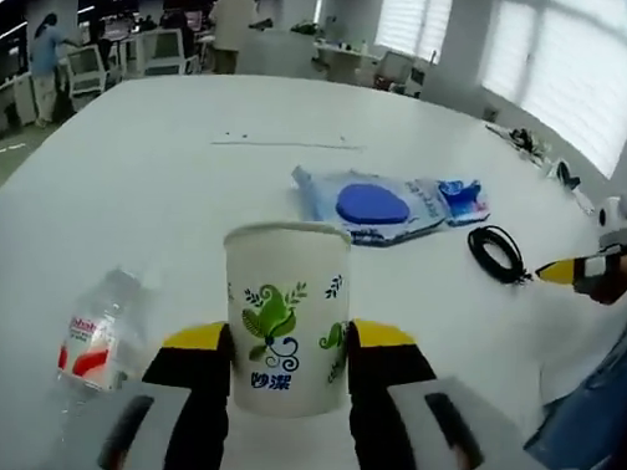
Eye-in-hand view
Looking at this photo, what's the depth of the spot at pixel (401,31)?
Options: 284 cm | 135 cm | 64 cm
284 cm

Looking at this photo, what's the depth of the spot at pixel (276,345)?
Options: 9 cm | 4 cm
9 cm

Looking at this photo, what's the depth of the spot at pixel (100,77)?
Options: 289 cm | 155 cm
155 cm

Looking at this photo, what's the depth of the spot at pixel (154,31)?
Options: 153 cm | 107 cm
153 cm

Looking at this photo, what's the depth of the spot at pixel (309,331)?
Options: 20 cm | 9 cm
9 cm

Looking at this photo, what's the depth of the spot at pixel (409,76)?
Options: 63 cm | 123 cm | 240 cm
240 cm

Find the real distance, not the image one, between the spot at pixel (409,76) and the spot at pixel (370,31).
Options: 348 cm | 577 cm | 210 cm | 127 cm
210 cm

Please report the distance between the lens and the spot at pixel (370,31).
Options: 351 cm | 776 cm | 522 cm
351 cm

